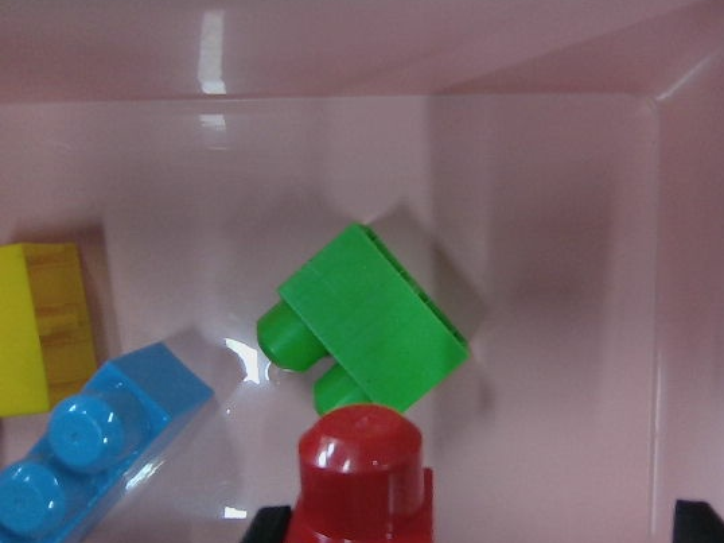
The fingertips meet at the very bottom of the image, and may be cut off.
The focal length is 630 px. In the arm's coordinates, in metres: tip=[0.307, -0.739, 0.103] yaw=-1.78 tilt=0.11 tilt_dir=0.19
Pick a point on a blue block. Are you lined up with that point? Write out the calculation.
Blue block: at (109, 427)
Going straight down, the gripper lands at: (473, 430)
Gap right in the picture ≈ -0.120 m
Gap up in the picture ≈ 0.014 m
Picture right, in the arm's axes = (cos(yaw), sin(yaw)) = (cos(-1.78), sin(-1.78)) = (-0.208, -0.978)
Picture up, in the arm's axes = (-sin(yaw), cos(yaw)) = (0.978, -0.208)
Move = gap right × picture right + gap up × picture up = -0.120 × (-0.208, -0.978) + 0.014 × (0.978, -0.208) = (0.039, 0.114) m
New position = tip + move = (0.307, -0.739) + (0.039, 0.114) = (0.346, -0.625) m
Distance to move = √(0.039² + 0.114²) = 0.120 m
Lined up (within 0.02 m)? 0.120 ≥ 0.02, so no
